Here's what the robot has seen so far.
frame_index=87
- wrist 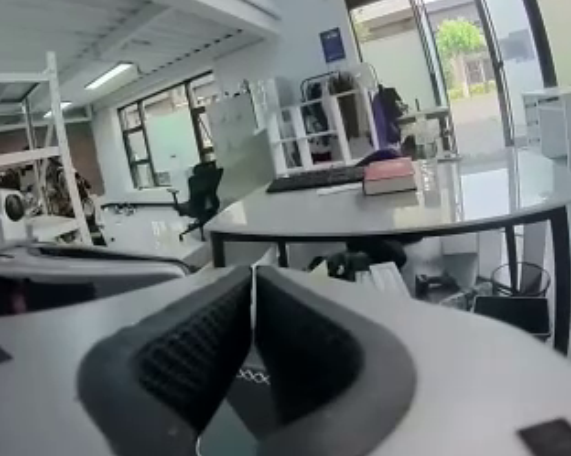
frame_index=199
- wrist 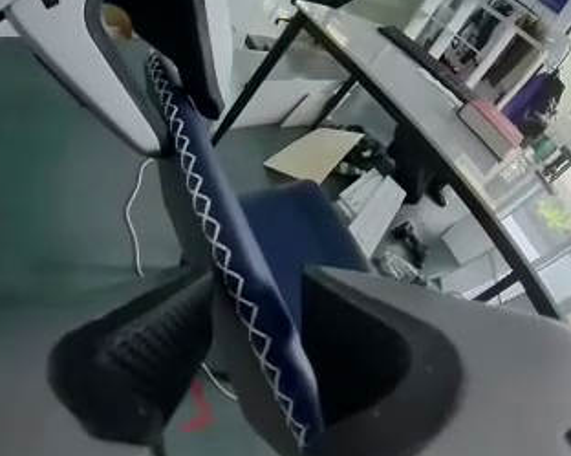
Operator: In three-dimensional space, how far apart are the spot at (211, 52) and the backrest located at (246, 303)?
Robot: 0.12 m
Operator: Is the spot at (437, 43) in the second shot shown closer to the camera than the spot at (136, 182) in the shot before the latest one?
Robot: Yep
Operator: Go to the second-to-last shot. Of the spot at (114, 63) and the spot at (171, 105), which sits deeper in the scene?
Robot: The spot at (171, 105)
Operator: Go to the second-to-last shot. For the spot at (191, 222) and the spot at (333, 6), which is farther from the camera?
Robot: The spot at (191, 222)
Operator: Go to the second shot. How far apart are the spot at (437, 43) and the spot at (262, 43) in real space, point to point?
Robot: 1.67 m
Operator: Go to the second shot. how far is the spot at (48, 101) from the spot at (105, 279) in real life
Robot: 0.85 m
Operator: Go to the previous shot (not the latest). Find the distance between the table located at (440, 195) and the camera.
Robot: 0.80 m
